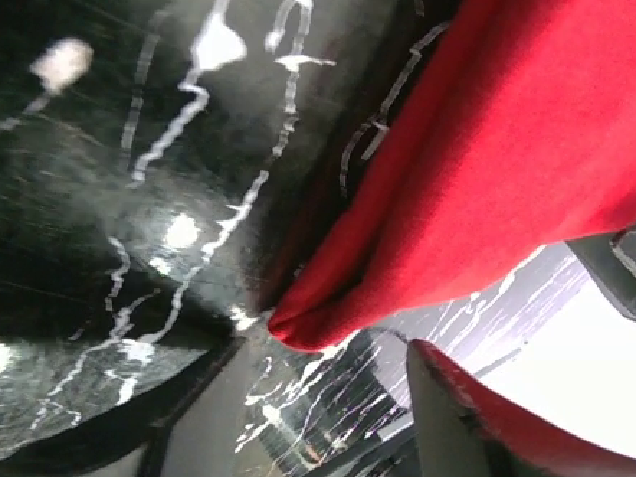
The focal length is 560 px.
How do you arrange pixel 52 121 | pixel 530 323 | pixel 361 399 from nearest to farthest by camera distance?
1. pixel 52 121
2. pixel 361 399
3. pixel 530 323

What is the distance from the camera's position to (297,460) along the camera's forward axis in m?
0.321

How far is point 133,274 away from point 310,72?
0.047 m

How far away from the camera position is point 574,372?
758mm

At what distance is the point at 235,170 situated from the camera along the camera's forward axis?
9.9 centimetres

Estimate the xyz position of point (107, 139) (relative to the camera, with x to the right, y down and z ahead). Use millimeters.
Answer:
(-29, -13, 78)

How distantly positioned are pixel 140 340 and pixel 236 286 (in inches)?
0.95

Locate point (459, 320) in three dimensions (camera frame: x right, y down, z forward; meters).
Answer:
(0.084, 0.049, 0.328)

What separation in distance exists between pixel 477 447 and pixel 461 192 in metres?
0.062

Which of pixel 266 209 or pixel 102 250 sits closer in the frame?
pixel 102 250

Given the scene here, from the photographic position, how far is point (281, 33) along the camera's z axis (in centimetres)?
8.4

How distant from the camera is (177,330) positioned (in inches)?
4.96

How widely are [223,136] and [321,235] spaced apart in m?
0.051

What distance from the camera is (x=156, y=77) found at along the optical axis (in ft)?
0.248

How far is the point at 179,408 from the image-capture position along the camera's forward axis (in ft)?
0.294

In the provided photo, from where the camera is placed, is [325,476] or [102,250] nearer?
[102,250]

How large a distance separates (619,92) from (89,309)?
14.3cm

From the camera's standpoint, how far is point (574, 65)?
12.5cm

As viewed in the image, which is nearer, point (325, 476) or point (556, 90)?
point (556, 90)

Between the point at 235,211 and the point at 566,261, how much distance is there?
0.380m

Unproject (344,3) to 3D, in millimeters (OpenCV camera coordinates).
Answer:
(4, -36, 88)

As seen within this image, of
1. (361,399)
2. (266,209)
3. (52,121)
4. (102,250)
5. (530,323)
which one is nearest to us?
(52,121)

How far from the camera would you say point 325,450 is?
0.361 m
